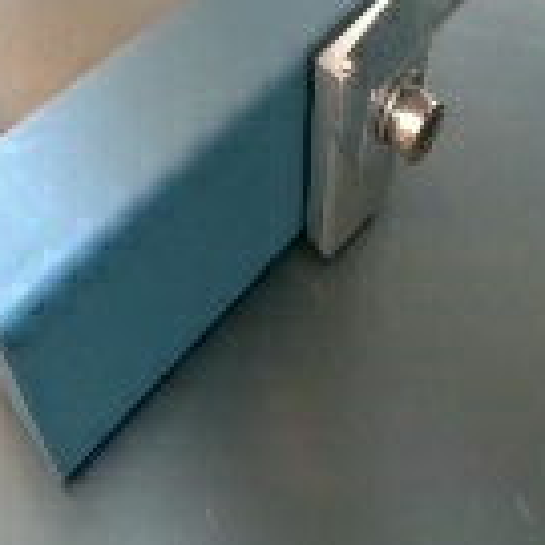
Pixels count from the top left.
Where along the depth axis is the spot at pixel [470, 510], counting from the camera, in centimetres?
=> approx. 11.8 centimetres
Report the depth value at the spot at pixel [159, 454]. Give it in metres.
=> approx. 0.121 metres
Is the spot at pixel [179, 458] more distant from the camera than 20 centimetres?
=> no
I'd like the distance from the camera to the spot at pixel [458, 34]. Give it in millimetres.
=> approx. 180 millimetres
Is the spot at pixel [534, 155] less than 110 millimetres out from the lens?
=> no
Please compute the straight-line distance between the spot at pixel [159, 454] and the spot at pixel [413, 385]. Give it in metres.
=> approx. 0.052 metres
